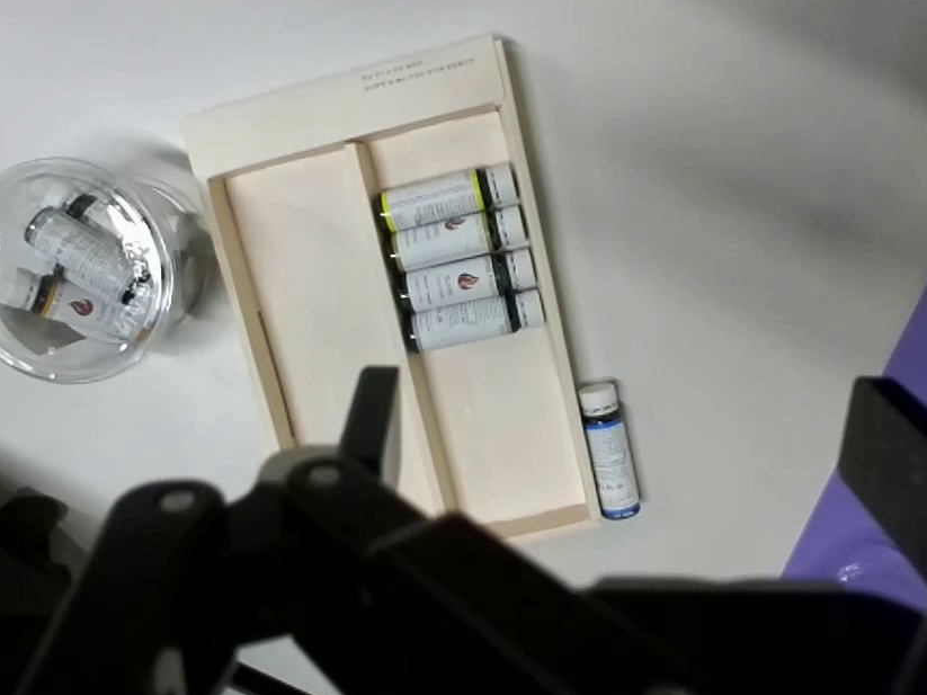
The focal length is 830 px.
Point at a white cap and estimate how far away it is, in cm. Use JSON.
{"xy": [599, 392], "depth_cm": 49.6}
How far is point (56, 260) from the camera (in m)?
0.437
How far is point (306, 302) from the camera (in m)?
0.498
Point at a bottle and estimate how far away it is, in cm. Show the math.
Position in the image: (609, 452)
Edges: (596, 383), (623, 518)
Size in the image = √((623 - 596)² + (518 - 383)²) = 138 px
Physical size ≈ 8.7 cm
Distance from the camera = focal length × physical size / size in the image = 830 × 8.7 / 138 = 52.3 cm
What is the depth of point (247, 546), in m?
0.110
